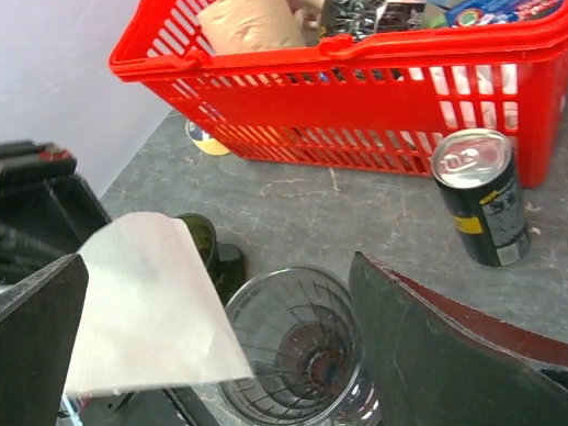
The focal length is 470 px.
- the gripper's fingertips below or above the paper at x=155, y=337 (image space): above
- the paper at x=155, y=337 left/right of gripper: left
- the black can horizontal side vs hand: right
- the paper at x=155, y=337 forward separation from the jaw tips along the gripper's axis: 19 mm
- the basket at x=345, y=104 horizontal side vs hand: right
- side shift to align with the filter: 66 mm to the right
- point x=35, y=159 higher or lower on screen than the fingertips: higher
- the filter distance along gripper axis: 69 mm
